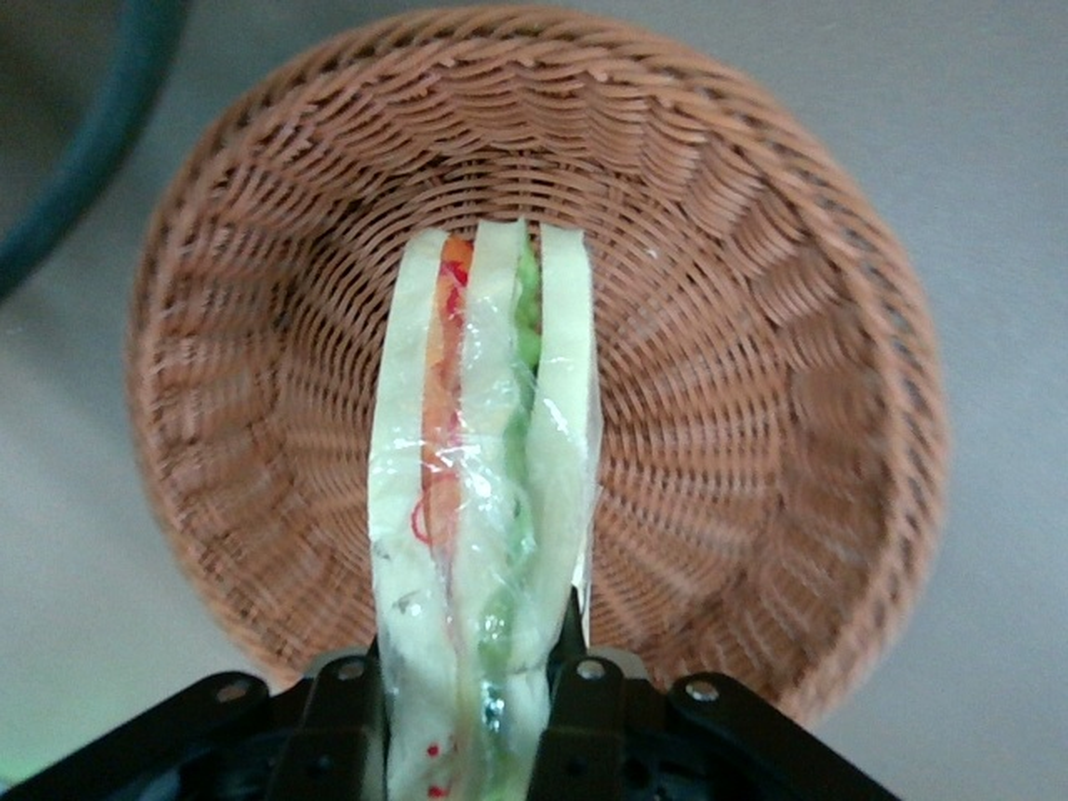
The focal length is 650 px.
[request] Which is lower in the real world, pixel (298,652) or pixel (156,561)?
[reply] pixel (156,561)
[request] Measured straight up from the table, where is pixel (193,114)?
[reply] 0 mm
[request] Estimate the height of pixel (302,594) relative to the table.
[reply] 33 mm
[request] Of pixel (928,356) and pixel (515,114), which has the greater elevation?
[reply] pixel (928,356)
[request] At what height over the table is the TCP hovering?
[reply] 123 mm
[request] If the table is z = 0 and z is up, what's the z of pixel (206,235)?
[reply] 47 mm
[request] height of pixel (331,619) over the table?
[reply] 32 mm
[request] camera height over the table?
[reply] 254 mm
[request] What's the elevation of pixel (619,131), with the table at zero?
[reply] 38 mm
